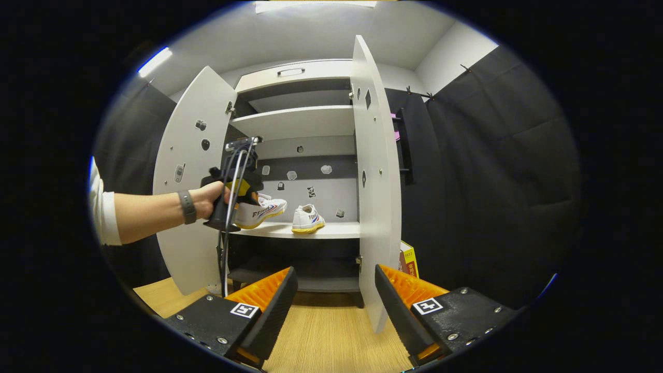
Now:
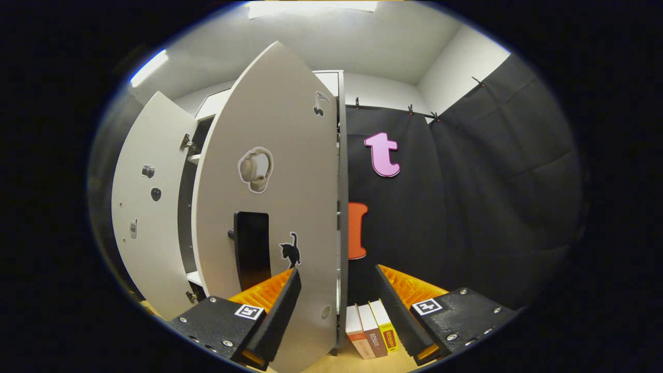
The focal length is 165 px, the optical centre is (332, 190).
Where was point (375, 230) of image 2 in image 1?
hidden
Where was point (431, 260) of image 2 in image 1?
[435, 214]
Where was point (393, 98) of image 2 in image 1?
[394, 80]
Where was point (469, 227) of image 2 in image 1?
[464, 184]
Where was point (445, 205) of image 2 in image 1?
[443, 168]
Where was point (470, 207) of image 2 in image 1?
[463, 168]
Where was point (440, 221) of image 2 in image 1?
[439, 181]
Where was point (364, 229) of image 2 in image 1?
hidden
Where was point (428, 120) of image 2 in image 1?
[424, 99]
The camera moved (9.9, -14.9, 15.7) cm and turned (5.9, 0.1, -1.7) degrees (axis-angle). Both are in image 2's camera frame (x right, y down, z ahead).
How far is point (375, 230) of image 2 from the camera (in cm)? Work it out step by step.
Match in image 1: hidden, so can't triangulate
Estimated depth ≈ 79.0 cm
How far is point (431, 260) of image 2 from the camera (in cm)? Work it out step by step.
Match in image 1: (435, 214)
Lens distortion: too large to triangulate
Estimated depth ≈ 70.8 cm
